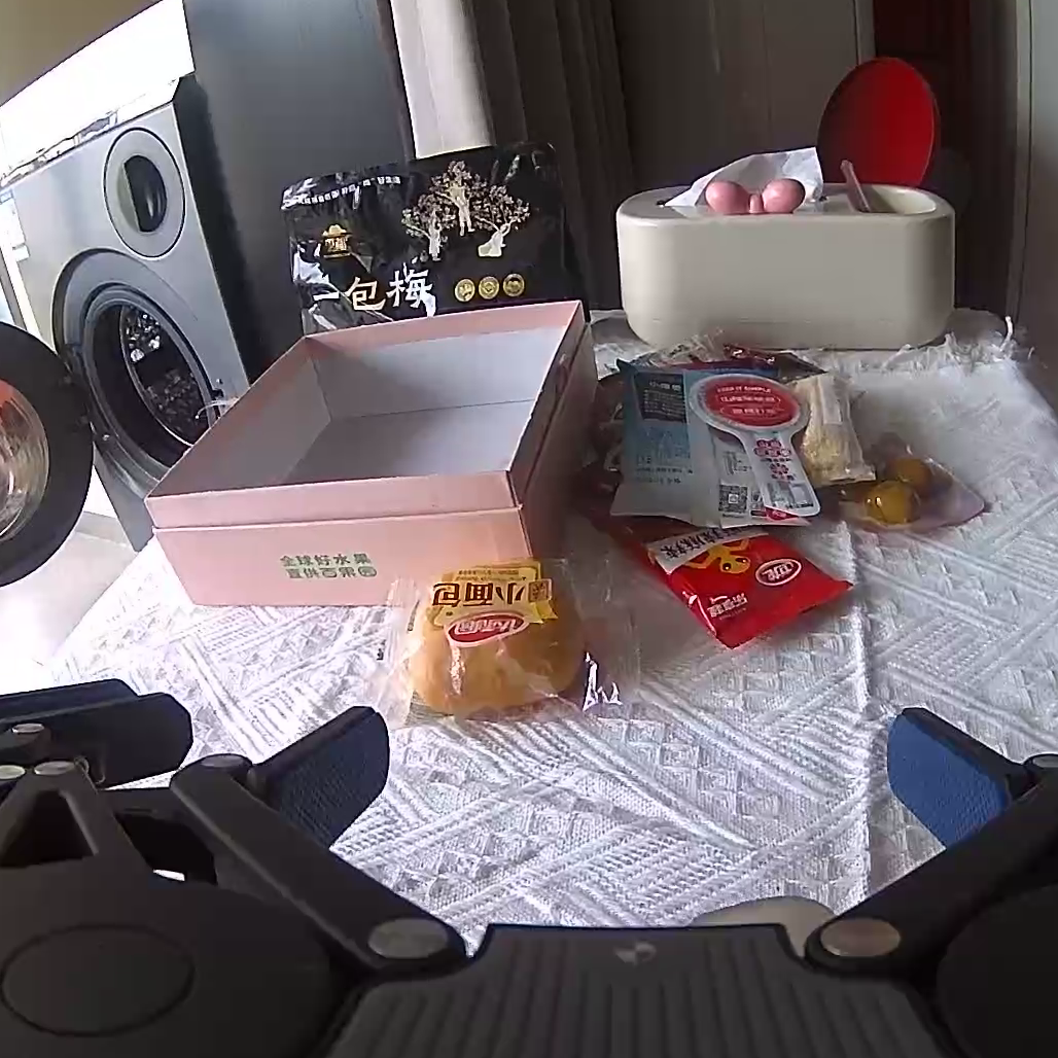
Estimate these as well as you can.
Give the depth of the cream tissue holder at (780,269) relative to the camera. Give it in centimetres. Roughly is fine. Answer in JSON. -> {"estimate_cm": 49}
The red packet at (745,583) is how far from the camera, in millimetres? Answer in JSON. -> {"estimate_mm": 318}
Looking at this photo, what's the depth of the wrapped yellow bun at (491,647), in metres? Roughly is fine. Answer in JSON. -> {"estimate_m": 0.27}
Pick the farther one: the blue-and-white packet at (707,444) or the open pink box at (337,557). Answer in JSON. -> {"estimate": "blue-and-white packet"}
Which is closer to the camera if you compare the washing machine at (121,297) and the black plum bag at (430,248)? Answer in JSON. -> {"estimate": "black plum bag"}
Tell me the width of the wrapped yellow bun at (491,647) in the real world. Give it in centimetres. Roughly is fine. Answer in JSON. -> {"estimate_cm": 7}
